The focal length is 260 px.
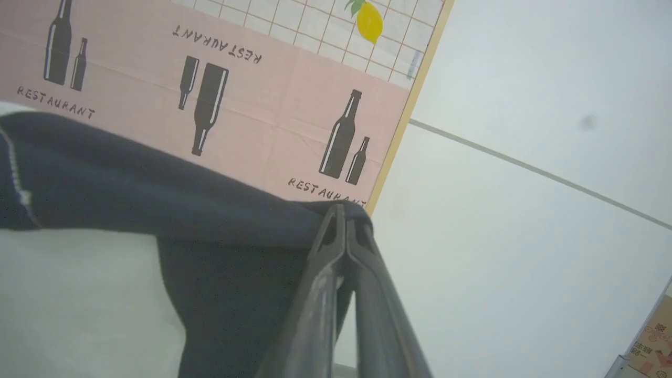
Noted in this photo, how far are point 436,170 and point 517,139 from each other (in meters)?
0.23

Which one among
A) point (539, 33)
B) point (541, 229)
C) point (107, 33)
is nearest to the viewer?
point (107, 33)

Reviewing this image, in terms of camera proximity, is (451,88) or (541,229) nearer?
(451,88)

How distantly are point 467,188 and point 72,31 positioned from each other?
38.49 inches

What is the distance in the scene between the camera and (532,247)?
0.78m

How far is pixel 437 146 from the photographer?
0.70m

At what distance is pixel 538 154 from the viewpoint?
0.70m

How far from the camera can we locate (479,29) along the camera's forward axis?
61.9 cm

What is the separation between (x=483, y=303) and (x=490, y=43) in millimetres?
748

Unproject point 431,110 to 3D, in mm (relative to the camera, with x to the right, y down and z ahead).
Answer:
(240, -196, 648)

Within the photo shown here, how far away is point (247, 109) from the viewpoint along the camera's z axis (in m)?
0.53

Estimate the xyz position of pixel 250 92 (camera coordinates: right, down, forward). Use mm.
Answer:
(-174, -195, 523)

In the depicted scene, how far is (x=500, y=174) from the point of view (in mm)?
724

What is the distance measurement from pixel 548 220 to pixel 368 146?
63.3 centimetres

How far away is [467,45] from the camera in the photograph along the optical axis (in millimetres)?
624

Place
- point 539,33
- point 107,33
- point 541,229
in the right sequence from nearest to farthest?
point 107,33 → point 539,33 → point 541,229

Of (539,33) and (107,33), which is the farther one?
(539,33)

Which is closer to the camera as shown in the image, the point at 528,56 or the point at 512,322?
the point at 528,56

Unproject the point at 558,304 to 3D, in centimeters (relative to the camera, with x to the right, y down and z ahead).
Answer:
(72.9, 38.1, 82.3)

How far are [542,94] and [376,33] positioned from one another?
1.591 ft

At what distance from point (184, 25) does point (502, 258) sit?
100.3 centimetres

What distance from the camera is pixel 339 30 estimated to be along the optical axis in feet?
1.71

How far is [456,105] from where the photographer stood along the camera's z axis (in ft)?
2.14
